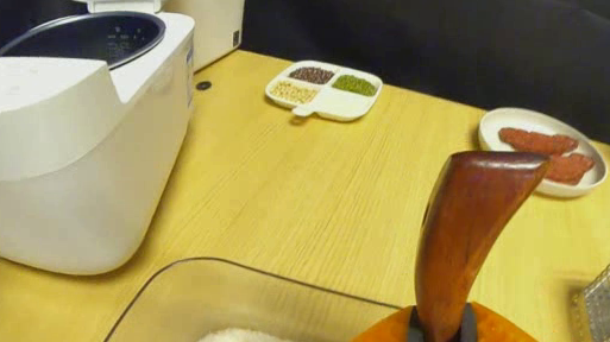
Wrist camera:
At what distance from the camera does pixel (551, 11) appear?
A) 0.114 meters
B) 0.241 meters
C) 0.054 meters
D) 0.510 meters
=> D) 0.510 meters
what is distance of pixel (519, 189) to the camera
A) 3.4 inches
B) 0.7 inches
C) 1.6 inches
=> A) 3.4 inches
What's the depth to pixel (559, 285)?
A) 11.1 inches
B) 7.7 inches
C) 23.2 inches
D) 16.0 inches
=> A) 11.1 inches
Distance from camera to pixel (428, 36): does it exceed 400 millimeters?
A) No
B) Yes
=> B) Yes
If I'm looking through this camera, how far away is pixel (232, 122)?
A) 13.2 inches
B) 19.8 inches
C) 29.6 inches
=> B) 19.8 inches
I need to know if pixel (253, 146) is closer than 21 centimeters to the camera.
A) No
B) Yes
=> A) No
